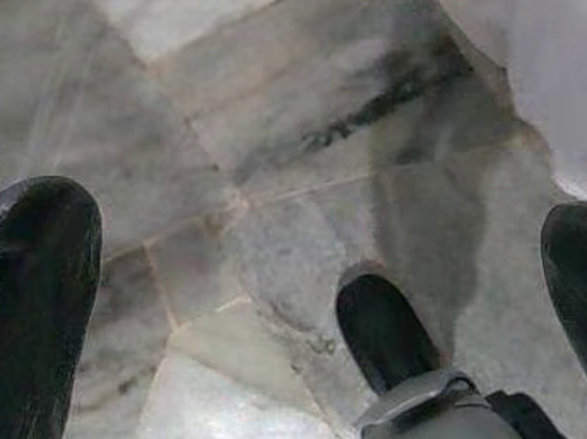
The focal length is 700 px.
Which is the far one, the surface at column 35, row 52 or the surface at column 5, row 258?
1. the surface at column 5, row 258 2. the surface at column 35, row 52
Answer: 2.
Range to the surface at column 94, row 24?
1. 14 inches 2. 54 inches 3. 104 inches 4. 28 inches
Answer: 4.
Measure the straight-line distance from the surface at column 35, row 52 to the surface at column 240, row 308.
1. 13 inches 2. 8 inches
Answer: 1.
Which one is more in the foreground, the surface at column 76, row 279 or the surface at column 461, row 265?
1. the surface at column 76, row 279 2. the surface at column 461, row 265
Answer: 1.
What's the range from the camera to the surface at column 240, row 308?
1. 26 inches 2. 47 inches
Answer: 1.
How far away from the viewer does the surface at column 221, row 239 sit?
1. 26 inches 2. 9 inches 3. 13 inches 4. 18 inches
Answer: 1.
